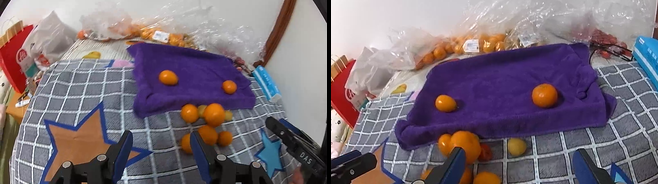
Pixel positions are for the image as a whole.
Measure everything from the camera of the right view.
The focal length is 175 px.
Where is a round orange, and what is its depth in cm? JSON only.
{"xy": [544, 96], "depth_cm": 27.2}
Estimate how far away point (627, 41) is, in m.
0.398
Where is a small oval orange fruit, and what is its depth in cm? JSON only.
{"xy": [445, 103], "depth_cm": 29.7}
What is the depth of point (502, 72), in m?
0.379
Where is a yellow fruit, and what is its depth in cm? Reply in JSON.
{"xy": [517, 146], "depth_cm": 22.9}
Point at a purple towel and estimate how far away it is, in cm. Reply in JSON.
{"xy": [504, 87], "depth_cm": 34.0}
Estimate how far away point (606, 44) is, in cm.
38.0
